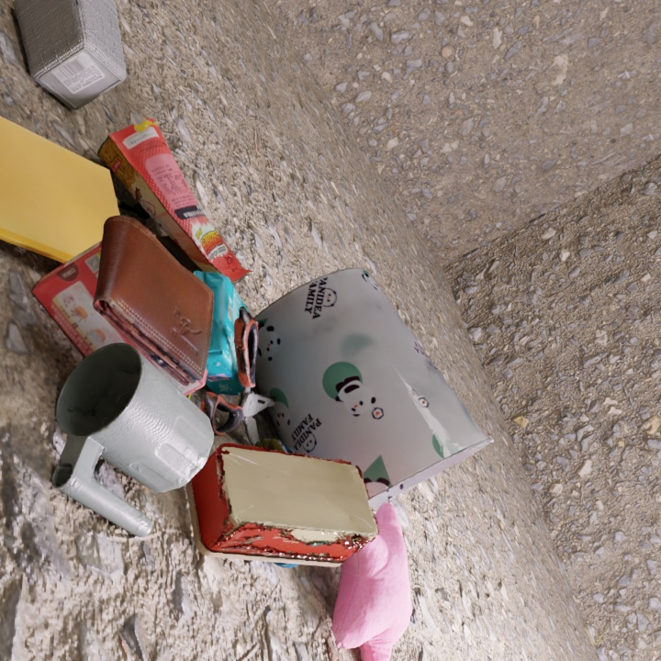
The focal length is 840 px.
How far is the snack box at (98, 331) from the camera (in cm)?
72.2
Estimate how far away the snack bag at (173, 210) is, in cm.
94.5
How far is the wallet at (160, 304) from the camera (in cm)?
67.9
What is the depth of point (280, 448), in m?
0.850
